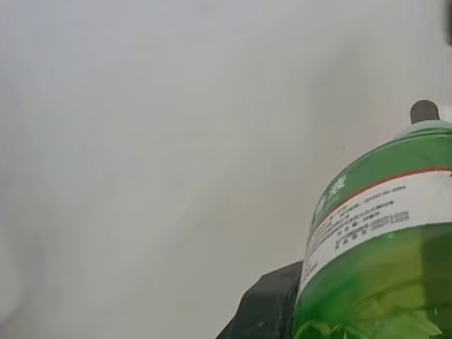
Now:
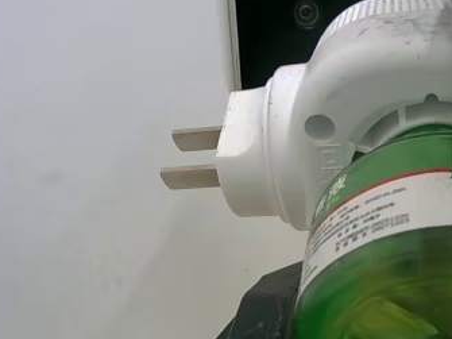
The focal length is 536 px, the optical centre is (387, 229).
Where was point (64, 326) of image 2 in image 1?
[202, 125]
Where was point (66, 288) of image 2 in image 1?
[209, 94]
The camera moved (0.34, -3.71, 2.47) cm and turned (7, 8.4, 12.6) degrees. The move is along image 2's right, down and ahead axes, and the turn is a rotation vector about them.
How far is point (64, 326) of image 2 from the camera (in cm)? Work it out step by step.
Match in image 1: (202, 125)
Lens distortion: small
Corrected for the turn = (202, 125) rotated by (-7, -8.4, -12.6) degrees = (100, 240)
Shift in y = 240 - 326 = -86 px
Pixels from centre = 240 - 229 = 11 px
Depth = (focal length * move down - pixels from centre * move ahead) / shift = (536 * (-3.71) - 11 * 2.47) / (-86) = (-1988.56 - 27.17) / (-86) = -2015.73 / (-86) = 23.4 cm
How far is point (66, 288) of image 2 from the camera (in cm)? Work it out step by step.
Match in image 1: (209, 94)
Lens distortion: small
Corrected for the turn = (209, 94) rotated by (-7, -8.4, -12.6) degrees = (102, 207)
Shift in y = 207 - 288 = -81 px
Pixels from centre = 207 - 229 = -22 px
Depth = (focal length * move down - pixels from centre * move ahead) / shift = (536 * (-3.71) - (-22) * 2.47) / (-81) = (-1988.56 - (-54.34)) / (-81) = -1934.22 / (-81) = 23.9 cm
